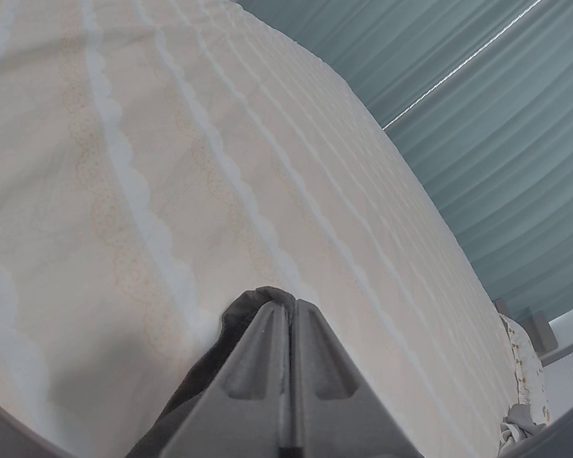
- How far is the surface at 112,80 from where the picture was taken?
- I'd say 5 inches.
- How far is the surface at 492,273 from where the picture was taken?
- I'd say 49 inches.
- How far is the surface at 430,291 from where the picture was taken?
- I'd say 14 inches.
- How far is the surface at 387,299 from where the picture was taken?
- I'd say 10 inches.
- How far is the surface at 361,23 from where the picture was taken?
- I'd say 44 inches.
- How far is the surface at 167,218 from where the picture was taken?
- I'd say 5 inches.
